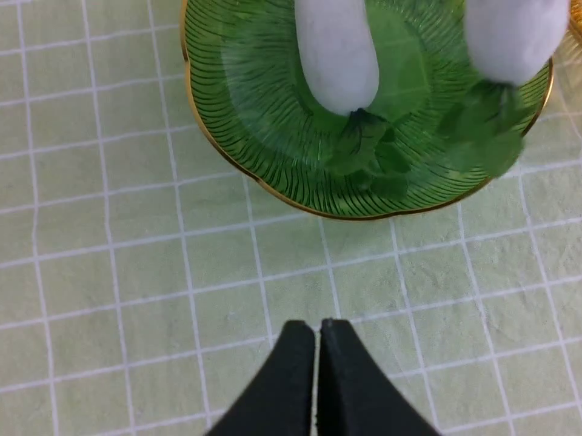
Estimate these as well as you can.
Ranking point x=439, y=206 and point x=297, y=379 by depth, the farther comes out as point x=439, y=206.
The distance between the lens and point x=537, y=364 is 362 mm.
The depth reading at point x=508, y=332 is 366 mm.
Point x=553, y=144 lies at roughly 390 mm from the camera.
